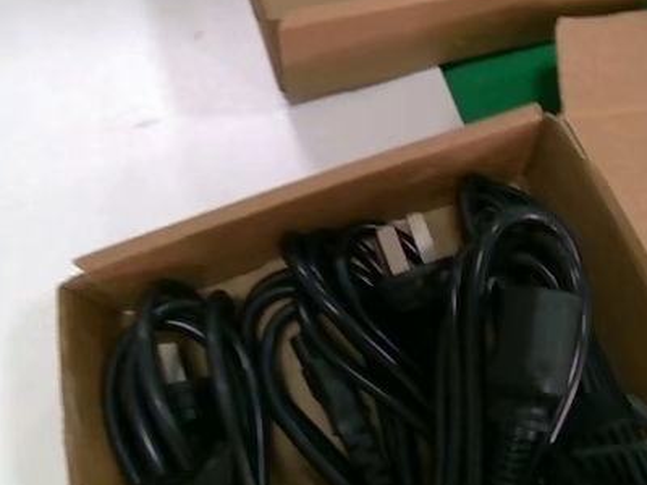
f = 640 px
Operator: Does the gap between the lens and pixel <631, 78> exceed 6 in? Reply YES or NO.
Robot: YES
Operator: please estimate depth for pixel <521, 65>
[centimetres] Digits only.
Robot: 29.5
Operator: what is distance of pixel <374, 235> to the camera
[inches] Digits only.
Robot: 9.4
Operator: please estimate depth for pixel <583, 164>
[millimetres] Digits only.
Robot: 219
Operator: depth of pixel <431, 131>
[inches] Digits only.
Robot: 11.3
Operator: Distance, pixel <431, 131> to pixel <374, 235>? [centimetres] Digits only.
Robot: 7.4
